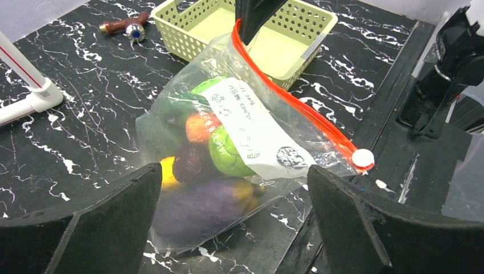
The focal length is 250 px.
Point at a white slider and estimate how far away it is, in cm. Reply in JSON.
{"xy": [362, 157], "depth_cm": 19.1}
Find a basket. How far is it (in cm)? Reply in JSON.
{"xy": [285, 29], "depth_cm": 53.7}
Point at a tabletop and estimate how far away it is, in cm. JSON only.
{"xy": [73, 131], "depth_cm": 42.0}
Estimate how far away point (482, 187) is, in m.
0.373
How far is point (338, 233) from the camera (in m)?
0.104
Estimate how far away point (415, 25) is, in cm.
58.2
